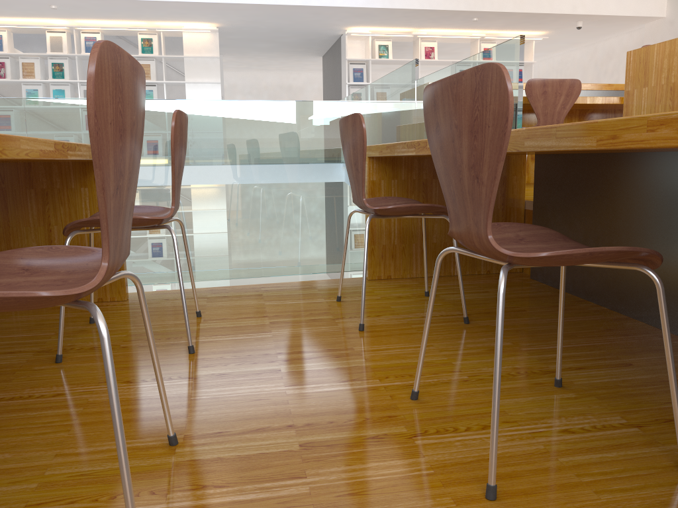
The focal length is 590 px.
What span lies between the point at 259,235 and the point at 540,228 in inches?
59.3

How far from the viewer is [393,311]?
6.97ft

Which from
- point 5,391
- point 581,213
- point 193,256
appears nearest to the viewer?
point 5,391

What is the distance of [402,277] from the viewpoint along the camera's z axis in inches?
107

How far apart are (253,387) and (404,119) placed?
1633 mm

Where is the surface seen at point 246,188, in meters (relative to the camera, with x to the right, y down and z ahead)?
(-0.40, -0.28, 2.53)

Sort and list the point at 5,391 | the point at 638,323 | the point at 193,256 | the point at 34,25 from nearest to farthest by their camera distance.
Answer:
the point at 5,391 → the point at 638,323 → the point at 193,256 → the point at 34,25

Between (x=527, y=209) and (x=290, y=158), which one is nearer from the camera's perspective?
(x=290, y=158)

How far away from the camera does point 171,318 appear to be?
81.8 inches

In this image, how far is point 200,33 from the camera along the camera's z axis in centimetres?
785

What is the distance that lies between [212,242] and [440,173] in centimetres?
155

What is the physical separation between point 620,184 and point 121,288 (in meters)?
1.90

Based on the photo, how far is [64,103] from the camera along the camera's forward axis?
2.30 m

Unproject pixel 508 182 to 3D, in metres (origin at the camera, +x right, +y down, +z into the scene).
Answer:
(0.79, -0.33, 2.73)

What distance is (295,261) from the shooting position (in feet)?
8.66

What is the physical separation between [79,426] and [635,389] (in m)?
1.26

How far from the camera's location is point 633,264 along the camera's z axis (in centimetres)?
104

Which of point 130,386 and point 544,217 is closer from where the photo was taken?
point 130,386

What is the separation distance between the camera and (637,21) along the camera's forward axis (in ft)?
26.1

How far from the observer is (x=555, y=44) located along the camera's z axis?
9517 mm

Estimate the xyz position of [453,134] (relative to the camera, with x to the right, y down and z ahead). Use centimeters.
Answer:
(20, -21, 105)

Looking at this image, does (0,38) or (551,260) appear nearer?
(551,260)

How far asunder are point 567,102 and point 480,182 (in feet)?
10.4
